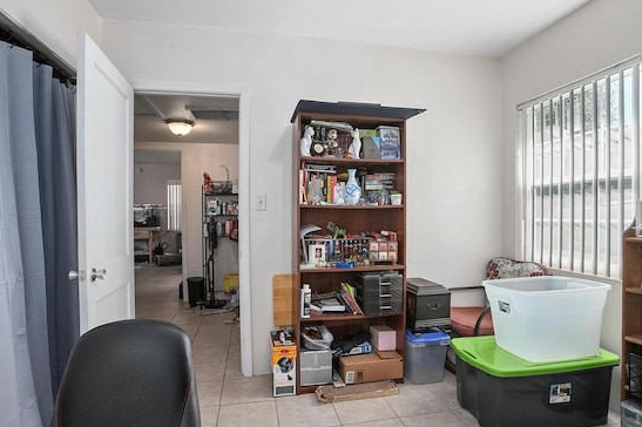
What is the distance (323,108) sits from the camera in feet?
7.84

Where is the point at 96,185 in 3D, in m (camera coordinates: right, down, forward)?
(-1.20, -0.15, 1.88)

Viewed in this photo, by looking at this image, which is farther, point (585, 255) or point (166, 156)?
point (166, 156)

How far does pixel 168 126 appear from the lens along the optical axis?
4715mm

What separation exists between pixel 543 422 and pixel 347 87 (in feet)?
8.54

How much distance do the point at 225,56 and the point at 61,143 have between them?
128 centimetres

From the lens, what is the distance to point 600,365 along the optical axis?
1.94m

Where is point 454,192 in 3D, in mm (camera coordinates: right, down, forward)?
(1190, -182, 3106)

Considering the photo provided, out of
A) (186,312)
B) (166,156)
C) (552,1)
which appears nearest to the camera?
(552,1)

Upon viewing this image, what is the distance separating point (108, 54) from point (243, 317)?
2177mm

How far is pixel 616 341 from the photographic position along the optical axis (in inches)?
86.5

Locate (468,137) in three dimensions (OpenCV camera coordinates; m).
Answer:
(1.32, -0.68, 3.13)

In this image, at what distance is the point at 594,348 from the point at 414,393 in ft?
3.64

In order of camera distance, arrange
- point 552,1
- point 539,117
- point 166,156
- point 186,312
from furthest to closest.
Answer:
point 166,156, point 186,312, point 539,117, point 552,1

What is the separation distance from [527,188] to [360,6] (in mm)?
1981

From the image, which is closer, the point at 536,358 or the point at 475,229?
the point at 536,358

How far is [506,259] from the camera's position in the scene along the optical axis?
2992mm

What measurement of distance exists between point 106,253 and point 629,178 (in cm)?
317

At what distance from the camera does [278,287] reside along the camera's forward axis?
273cm

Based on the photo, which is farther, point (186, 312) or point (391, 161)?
point (186, 312)

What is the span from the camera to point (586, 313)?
1.96 metres

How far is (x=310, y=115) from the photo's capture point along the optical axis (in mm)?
2475

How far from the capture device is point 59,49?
2.03 meters
